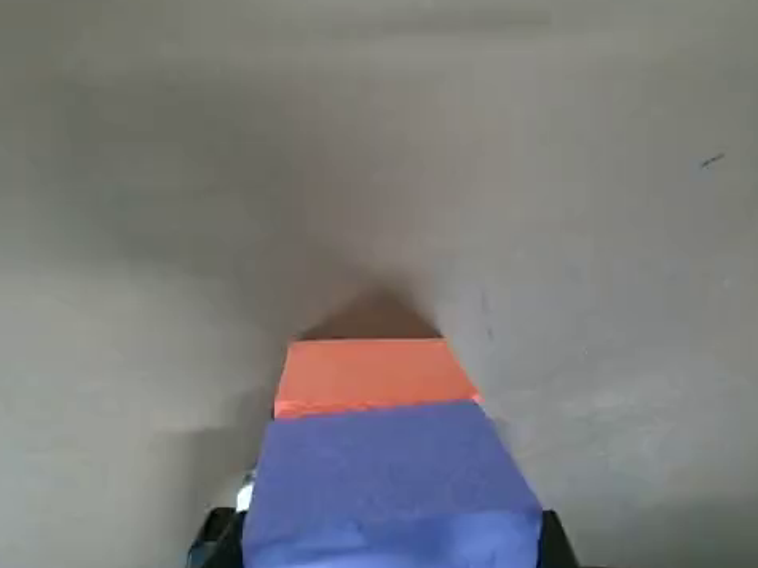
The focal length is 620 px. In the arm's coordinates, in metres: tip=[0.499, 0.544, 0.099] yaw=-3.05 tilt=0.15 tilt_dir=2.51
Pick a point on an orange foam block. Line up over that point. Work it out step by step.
Orange foam block: at (332, 374)
Spot straight below the gripper: (402, 528)
Gap right in the picture ≈ -0.019 m
Gap up in the picture ≈ 0.026 m
Picture right, in the arm's axes = (cos(yaw), sin(yaw)) = (cos(-3.05), sin(-3.05)) = (-0.996, -0.091)
Picture up, in the arm's axes = (-sin(yaw), cos(yaw)) = (0.091, -0.996)
Move = gap right × picture right + gap up × picture up = -0.019 × (-0.996, -0.091) + 0.026 × (0.091, -0.996) = (0.021, -0.024) m
Target = tip + move = (0.499, 0.544) + (0.021, -0.024) = (0.520, 0.520) m
Distance to move = √(0.021² + (-0.024)²) = 0.032 m
Lined up already (within 0.02 m)? 0.032 ≥ 0.02, so no
